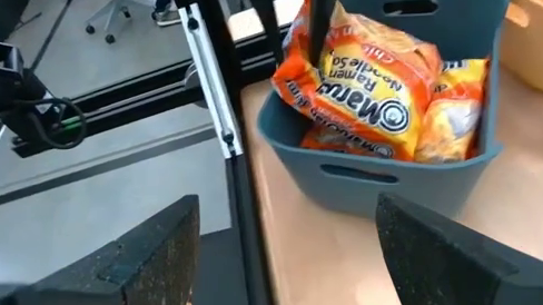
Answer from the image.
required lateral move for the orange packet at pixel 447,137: right
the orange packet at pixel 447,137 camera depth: 24.9 centimetres
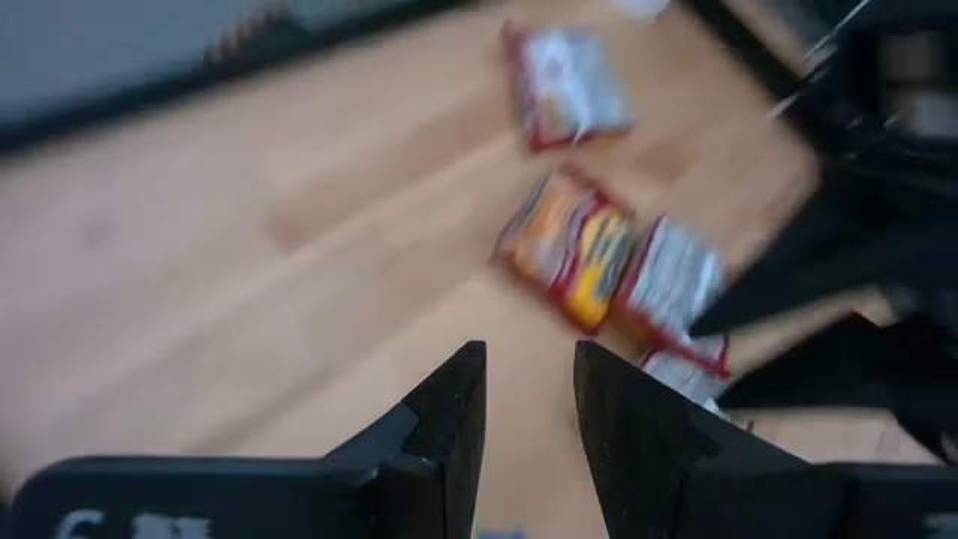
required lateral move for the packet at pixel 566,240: right
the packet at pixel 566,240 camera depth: 40.2 centimetres
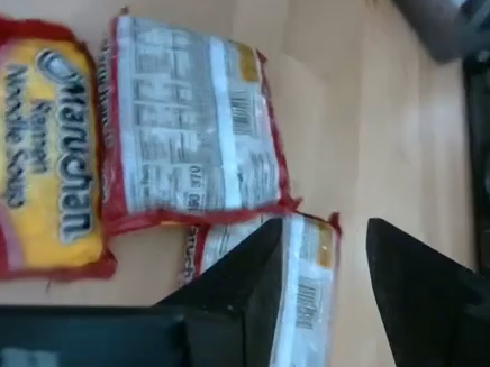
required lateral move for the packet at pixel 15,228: left
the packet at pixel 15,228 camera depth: 15.7 centimetres
